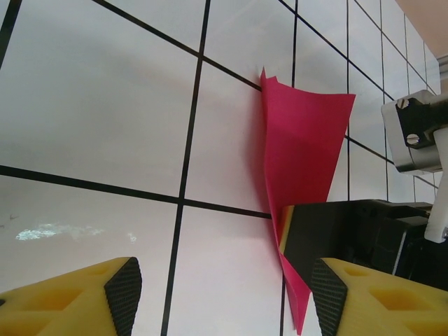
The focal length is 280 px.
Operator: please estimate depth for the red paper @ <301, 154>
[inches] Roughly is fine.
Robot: ~9 inches
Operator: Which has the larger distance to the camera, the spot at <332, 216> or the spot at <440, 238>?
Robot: The spot at <332, 216>
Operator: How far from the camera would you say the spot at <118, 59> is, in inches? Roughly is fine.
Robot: ~6 inches
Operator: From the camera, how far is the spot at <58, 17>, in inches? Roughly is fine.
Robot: ~5 inches
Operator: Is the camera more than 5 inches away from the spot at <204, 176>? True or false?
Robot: True
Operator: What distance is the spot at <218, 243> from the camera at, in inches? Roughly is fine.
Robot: ~7 inches
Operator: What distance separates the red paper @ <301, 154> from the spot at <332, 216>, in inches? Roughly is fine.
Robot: ~4 inches
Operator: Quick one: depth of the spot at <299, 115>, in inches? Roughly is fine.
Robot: ~9 inches
